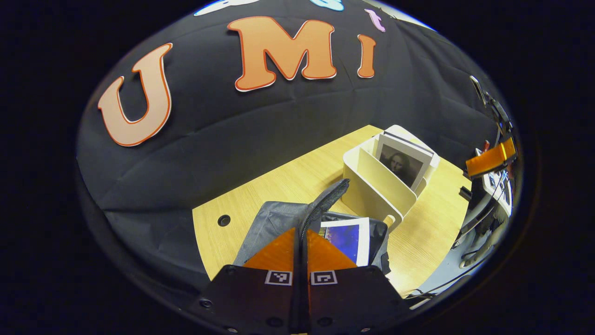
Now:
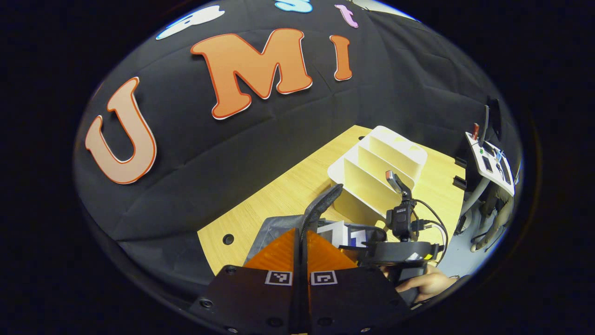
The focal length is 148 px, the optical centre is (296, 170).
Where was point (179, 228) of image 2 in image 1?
[173, 202]
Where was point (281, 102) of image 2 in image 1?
[303, 86]
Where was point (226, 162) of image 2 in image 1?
[238, 137]
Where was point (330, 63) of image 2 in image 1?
[355, 59]
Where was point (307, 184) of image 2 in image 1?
[316, 172]
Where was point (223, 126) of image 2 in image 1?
[243, 99]
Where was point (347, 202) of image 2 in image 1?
[358, 190]
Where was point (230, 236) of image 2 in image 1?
[227, 217]
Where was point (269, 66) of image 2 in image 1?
[298, 51]
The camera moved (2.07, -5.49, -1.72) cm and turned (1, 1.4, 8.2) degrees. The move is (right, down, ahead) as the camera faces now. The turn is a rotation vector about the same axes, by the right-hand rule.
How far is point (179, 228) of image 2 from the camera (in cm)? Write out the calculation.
Match in image 1: (173, 202)
Lens distortion: too large to triangulate
Depth by eye ≈ 44.6 cm
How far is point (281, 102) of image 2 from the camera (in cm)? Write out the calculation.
Match in image 1: (303, 86)
Lens distortion: too large to triangulate
Depth by eye ≈ 46.5 cm
